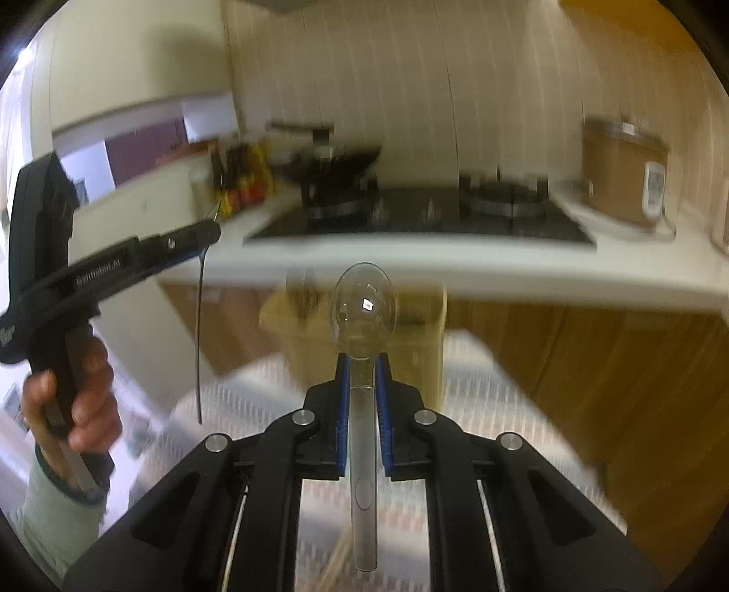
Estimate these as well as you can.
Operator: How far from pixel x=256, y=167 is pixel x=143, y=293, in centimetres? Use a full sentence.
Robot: The distance of pixel x=143, y=293 from pixel x=256, y=167 is about 61.0 centimetres.
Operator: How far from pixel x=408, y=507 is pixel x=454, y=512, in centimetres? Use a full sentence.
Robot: The distance of pixel x=454, y=512 from pixel x=408, y=507 is about 24.2 centimetres.
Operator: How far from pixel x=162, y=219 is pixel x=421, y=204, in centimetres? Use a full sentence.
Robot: The distance of pixel x=421, y=204 from pixel x=162, y=219 is about 75.5 centimetres.
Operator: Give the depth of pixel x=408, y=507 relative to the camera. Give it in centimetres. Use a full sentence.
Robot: From the lens, pixel x=408, y=507 is about 22.0 centimetres away.
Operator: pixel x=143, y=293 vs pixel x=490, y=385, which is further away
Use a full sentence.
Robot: Checking pixel x=143, y=293 against pixel x=490, y=385, the farther from the camera turns out to be pixel x=143, y=293.
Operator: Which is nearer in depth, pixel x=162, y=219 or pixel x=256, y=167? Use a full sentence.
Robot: From the camera's viewpoint, the closer of pixel x=162, y=219 and pixel x=256, y=167 is pixel x=162, y=219.
